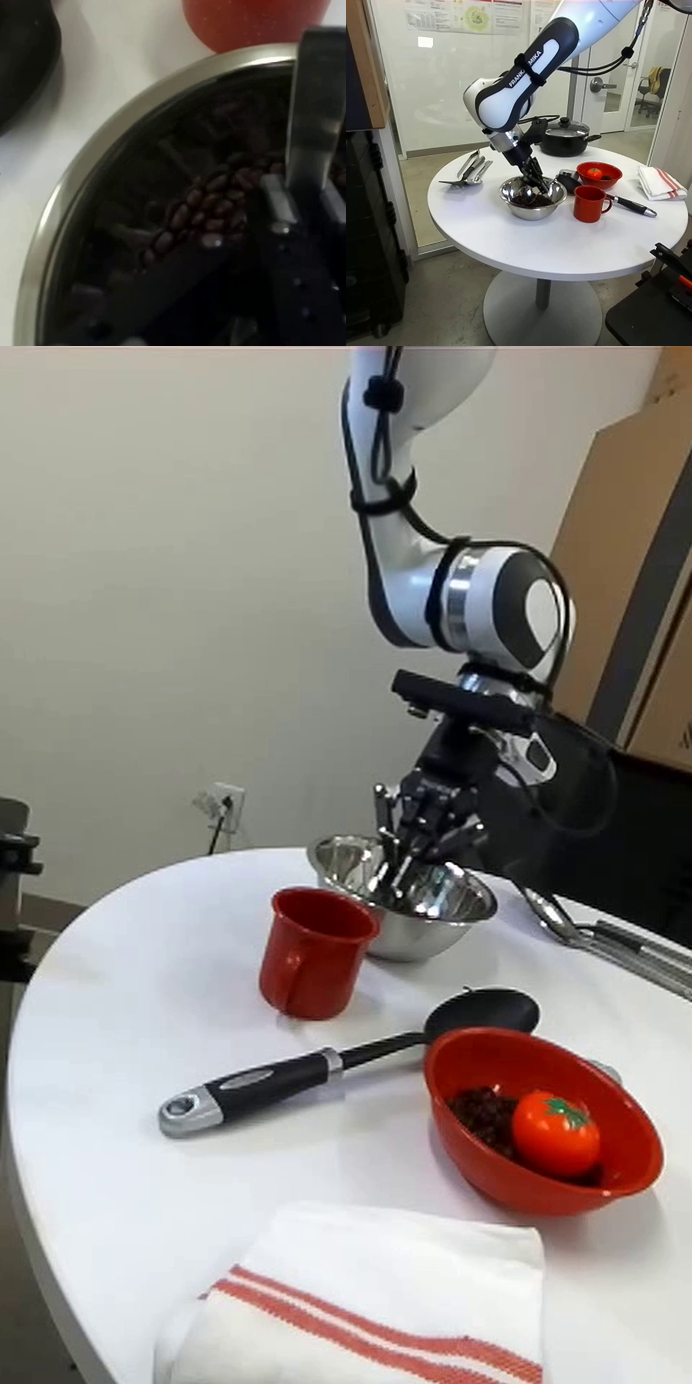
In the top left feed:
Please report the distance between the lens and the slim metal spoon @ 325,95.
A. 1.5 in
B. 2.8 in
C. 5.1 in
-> C.
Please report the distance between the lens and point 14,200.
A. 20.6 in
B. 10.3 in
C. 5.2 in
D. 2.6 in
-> B.
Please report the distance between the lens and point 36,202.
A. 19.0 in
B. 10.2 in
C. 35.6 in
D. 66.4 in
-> B.
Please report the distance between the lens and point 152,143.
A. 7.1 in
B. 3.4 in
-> A.
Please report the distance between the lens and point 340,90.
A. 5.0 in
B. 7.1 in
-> A.
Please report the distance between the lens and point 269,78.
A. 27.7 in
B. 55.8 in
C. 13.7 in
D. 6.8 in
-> D.
